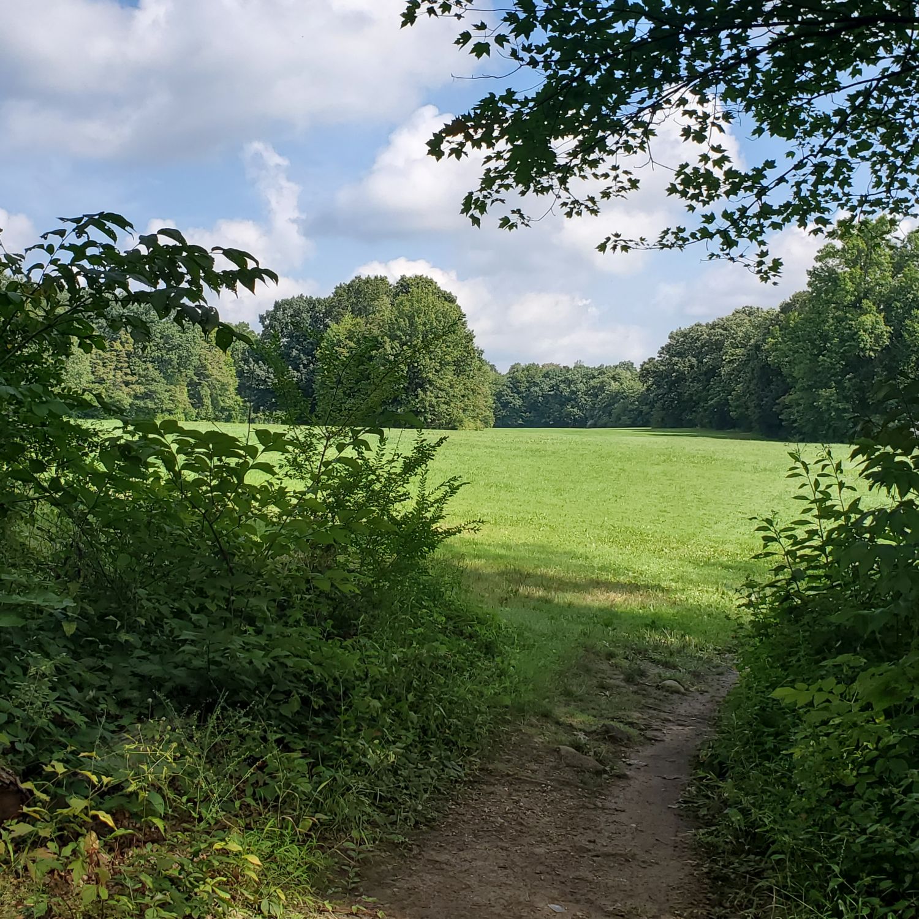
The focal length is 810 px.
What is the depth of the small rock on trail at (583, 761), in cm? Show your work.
Opposite edges: (556, 749), (604, 772)
Physical size ≈ 37.5 cm
Apparent size = √((604 - 556)² + (772 - 749)²) = 53 px
Distance = focal length × physical size / apparent size = 810 × 37.5 / 53 = 573.1 cm
